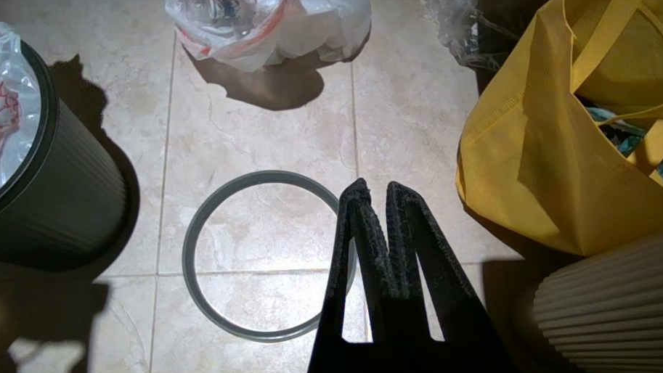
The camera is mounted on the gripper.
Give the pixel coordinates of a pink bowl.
not in this picture
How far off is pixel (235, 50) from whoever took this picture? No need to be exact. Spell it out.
sixty-nine centimetres
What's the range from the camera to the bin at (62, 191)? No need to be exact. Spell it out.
fifty-seven centimetres
